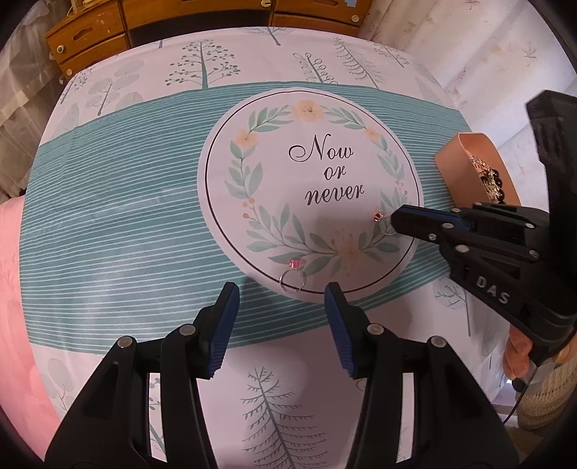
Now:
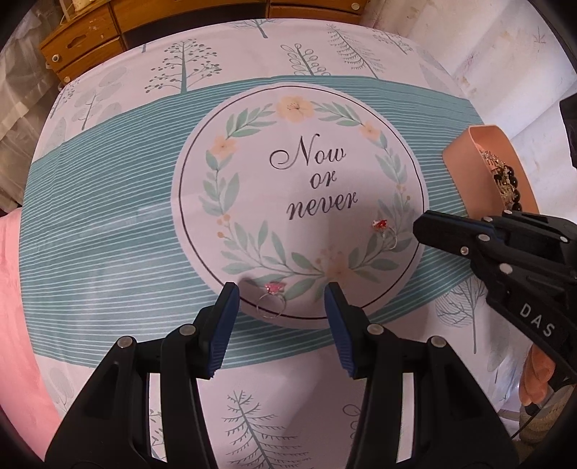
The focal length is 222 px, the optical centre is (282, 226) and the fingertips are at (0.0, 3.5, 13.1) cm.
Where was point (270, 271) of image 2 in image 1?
[291, 249]
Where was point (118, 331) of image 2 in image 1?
[132, 312]
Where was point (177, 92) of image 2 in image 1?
[198, 87]
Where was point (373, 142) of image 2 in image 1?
[375, 144]
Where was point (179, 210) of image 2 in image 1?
[205, 192]
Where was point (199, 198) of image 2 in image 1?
[225, 182]
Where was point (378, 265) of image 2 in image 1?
[382, 247]
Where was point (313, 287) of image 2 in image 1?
[329, 264]
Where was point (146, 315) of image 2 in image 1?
[166, 293]
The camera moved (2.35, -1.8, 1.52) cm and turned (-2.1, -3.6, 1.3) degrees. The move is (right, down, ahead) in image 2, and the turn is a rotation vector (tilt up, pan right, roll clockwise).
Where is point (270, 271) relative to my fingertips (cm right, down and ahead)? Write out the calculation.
In image 1: (291, 249)
Lens distortion: small
With the camera's turn undone = (291, 249) rotated by (2.1, 3.6, -1.3) degrees = (305, 241)
Disparity in x = 305 − 270 = 35 px
Pixels from centre = 305 − 282 = 23 px
Depth = (focal length × move right − pixels from centre × move ahead) ÷ disparity = (222 × 2.35 − 23 × 1.52) ÷ 35 = (521.7 − 34.96) ÷ 35 = 486.74 ÷ 35 = 13.9 cm
Right of the camera = (x − centre x) × depth ÷ focal length = (270 − 282) × 13.9 ÷ 222 = -0.8 cm
Down from the camera = (y − centre y) × depth ÷ focal length = (271 − 226) × 13.9 ÷ 222 = 2.8 cm
From the fingertips = (right, down, depth) − fingertips = (-0.8, 2.8, 13.9) − (0.0, 3.5, 13.1) = (-0.8, -0.7, 0.8) cm
Between the fingers? maybe
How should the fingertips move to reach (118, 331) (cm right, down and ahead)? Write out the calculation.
In image 1: (132, 312)
Lens distortion: too large to triangulate
Depth ≈ 11.3 cm
Right of the camera ≈ -11.8 cm
Down from the camera ≈ 7.5 cm
From the fingertips = (right, down, depth) − fingertips = (-11.8, 7.5, 11.3) − (0.0, 3.5, 13.1) = (-11.8, 4.0, -1.8) cm
Between the fingers? no
